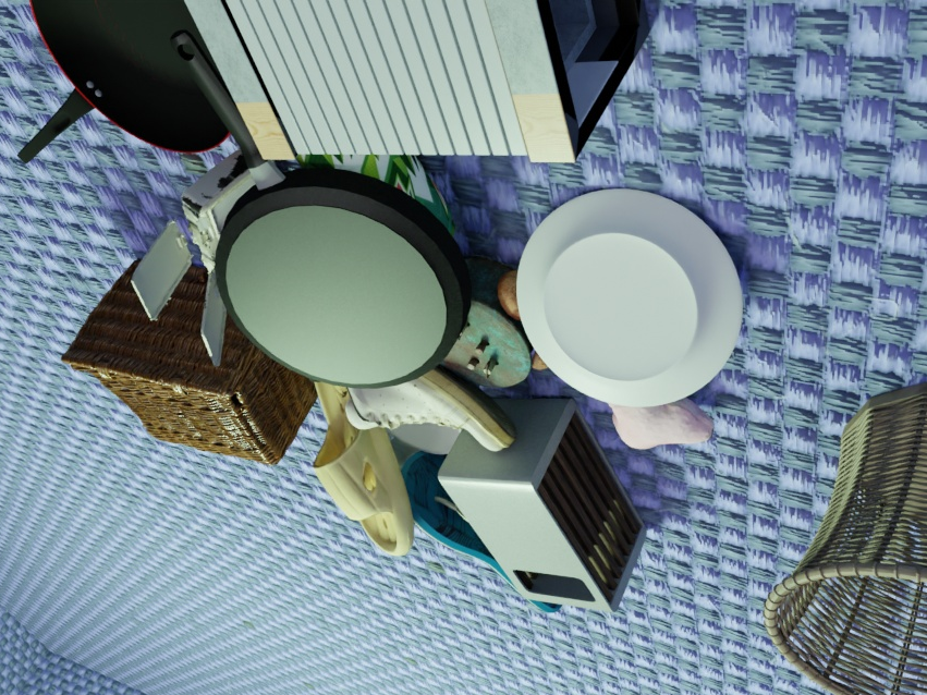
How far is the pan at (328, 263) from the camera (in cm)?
82.5
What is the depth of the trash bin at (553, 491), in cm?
108.5
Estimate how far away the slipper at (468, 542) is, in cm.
118.7
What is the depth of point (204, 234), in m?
0.91
